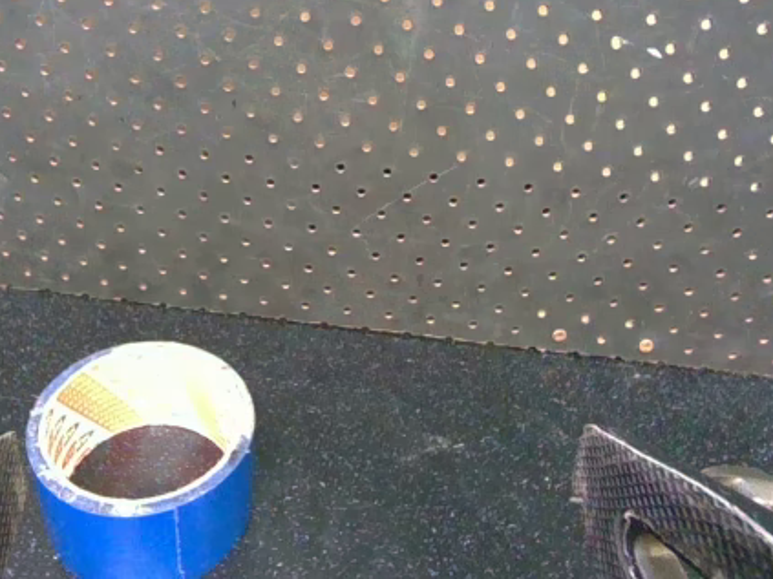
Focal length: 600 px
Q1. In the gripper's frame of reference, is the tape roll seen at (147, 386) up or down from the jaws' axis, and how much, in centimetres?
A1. Down: 11.5 centimetres.

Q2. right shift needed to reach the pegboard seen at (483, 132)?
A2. Yes.

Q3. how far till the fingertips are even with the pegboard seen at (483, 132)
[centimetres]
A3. 23.8 centimetres.

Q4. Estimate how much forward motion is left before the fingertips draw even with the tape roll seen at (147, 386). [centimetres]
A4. 14.6 centimetres.

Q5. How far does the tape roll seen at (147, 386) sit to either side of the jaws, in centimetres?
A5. Left: 7.5 centimetres.

